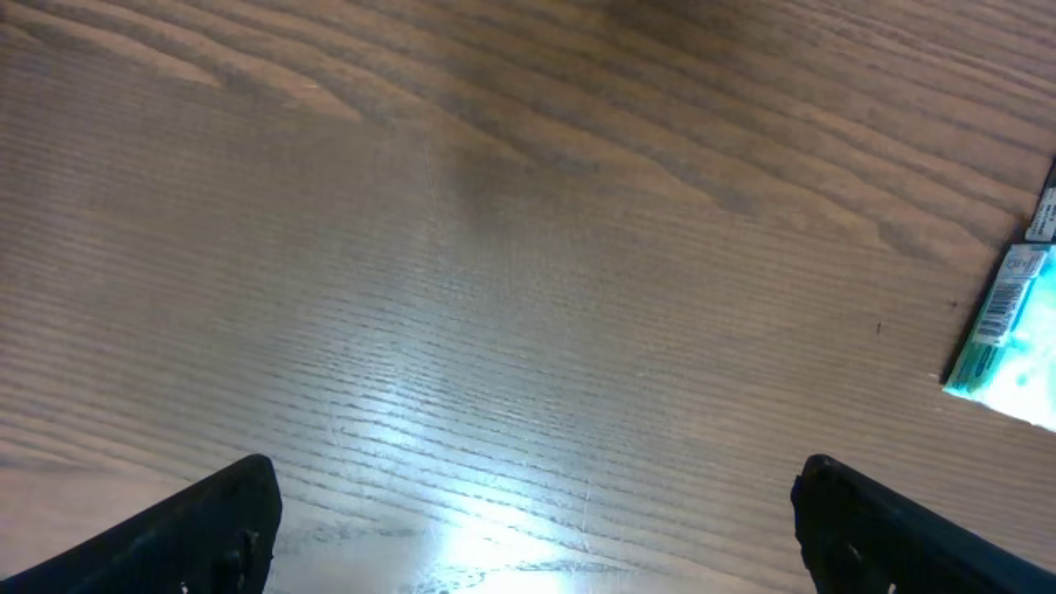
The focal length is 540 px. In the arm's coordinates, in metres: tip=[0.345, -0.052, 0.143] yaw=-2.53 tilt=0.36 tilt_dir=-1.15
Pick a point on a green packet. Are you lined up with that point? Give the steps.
Green packet: pixel (1002, 377)
Where the gripper would land: (506, 336)
Offset right in the image ~ 0.218 m
Offset up in the image ~ -0.015 m
Image right, in the arm's axes = (cos(yaw), sin(yaw)) = (cos(-2.53), sin(-2.53)) = (-0.819, -0.574)
Image up, in the arm's axes = (-sin(yaw), cos(yaw)) = (0.574, -0.819)
Move = offset right * image right + offset up * image up = 0.218 * (-0.819, -0.574) + (-0.015) * (0.574, -0.819) = (-0.187, -0.113) m
Target = tip + move = (0.345, -0.052) + (-0.187, -0.113) = (0.158, -0.165) m
Distance to move = sqrt((-0.187)**2 + (-0.113)**2) = 0.218 m
Lined up (within 0.02 m)? 0.218 >= 0.02, so no
